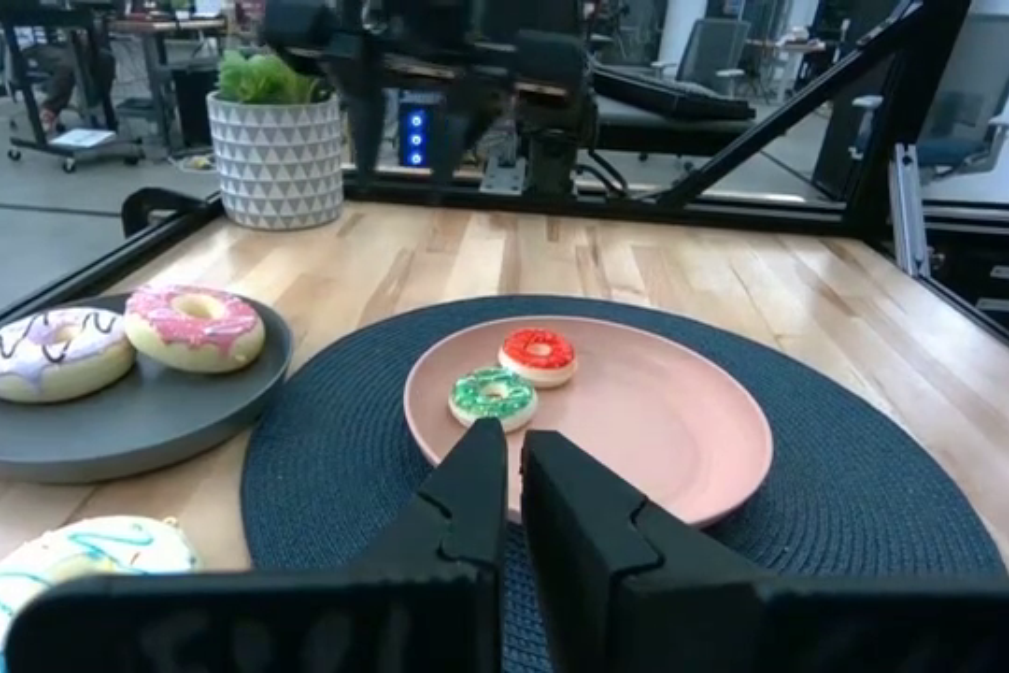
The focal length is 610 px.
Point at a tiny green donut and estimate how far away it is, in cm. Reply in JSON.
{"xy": [490, 393], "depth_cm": 35.4}
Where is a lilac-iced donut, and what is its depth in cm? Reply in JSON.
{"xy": [58, 354], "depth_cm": 36.0}
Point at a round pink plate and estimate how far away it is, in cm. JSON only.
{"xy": [653, 410], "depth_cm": 36.8}
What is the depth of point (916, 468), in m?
0.352
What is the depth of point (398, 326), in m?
0.476
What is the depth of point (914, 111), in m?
0.684
